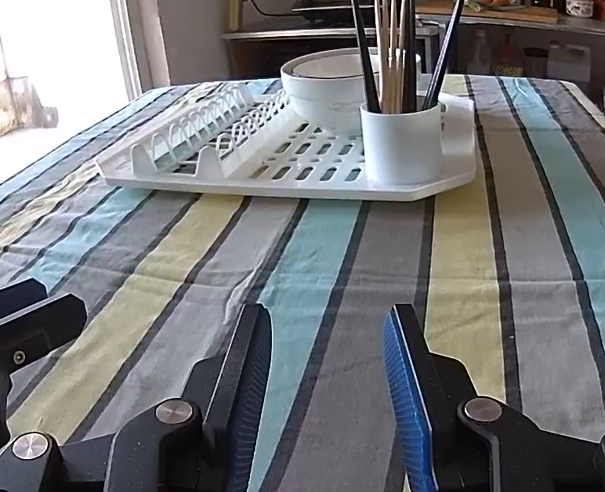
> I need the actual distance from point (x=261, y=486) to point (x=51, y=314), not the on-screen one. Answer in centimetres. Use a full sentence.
Point (x=51, y=314) lies at a distance from point (x=261, y=486) of about 11.0 centimetres.
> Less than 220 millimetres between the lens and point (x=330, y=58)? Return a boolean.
False
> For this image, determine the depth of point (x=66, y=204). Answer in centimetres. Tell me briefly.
Point (x=66, y=204) lies at roughly 45.1 centimetres from the camera.
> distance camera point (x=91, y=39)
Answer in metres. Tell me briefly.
The camera sees point (x=91, y=39) at a depth of 1.381 metres.
